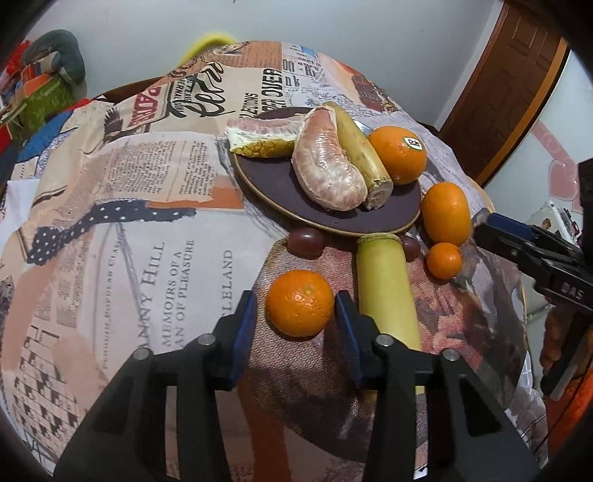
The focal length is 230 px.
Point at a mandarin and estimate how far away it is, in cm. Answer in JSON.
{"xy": [300, 303], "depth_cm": 10.5}
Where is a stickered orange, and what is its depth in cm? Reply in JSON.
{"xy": [398, 153], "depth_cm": 18.1}
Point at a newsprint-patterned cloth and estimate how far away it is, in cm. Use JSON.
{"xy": [123, 229], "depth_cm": 12.2}
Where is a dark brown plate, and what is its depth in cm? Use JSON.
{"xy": [281, 181], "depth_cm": 18.7}
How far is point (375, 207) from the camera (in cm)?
19.2
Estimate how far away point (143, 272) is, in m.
0.113
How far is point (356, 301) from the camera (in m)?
0.141
